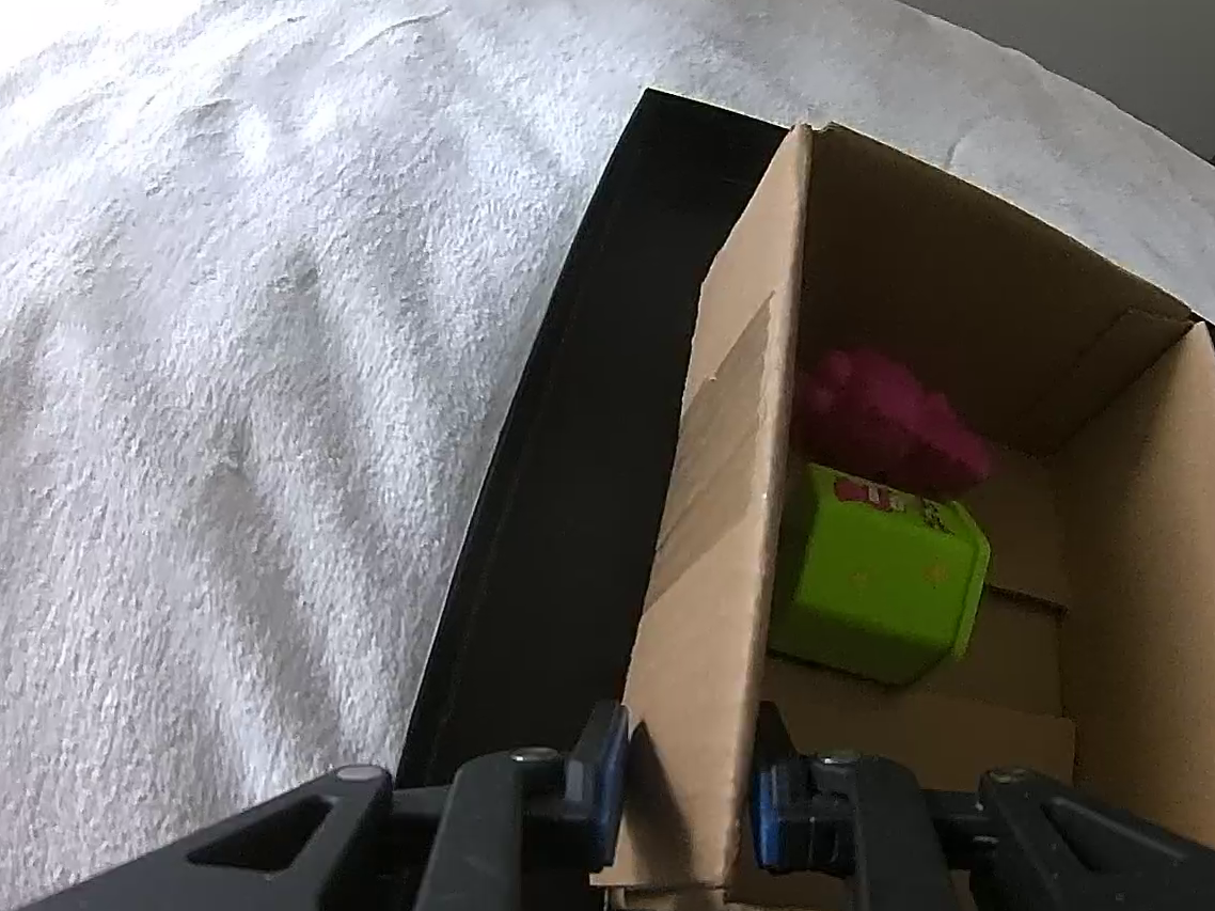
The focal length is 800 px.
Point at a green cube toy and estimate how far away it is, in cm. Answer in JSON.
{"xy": [879, 582], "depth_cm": 18.9}
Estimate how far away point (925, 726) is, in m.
0.214
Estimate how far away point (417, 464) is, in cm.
22.2
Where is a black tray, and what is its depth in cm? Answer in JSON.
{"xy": [532, 481], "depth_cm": 22.6}
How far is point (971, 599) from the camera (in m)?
0.190
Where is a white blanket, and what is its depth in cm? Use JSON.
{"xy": [169, 352], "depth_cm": 21.8}
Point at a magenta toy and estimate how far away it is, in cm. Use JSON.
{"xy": [889, 417], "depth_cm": 22.6}
